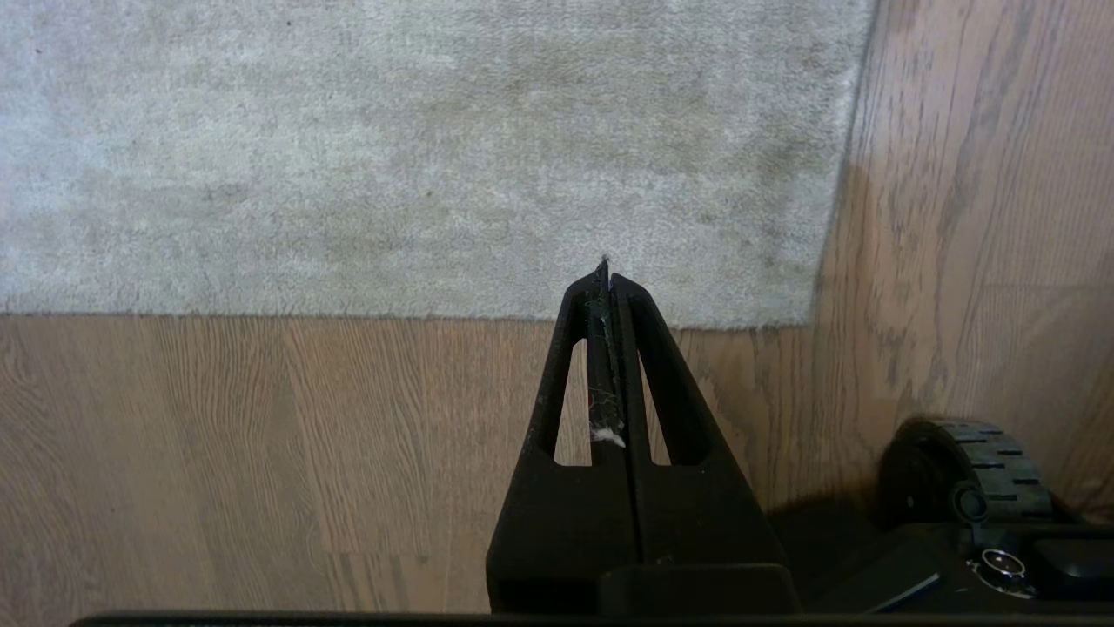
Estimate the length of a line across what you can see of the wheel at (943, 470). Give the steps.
Real size: about 12.8 cm
Opposite edges: (880, 472), (1035, 468)
Size in pixels = sqrt((1035 - 880)^2 + (472 - 468)^2) = 155 px
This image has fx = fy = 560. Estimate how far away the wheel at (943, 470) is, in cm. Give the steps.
Distance from the camera = focal length * real size / size in pixels = 560 * 12.8 / 155 = 46.2 cm
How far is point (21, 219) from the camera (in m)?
0.500
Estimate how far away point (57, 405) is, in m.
0.594
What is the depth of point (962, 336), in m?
0.515
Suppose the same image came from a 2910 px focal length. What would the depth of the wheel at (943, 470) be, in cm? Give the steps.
Distance from the camera = focal length * real size / size in pixels = 2910 * 12.8 / 155 = 240.3 cm
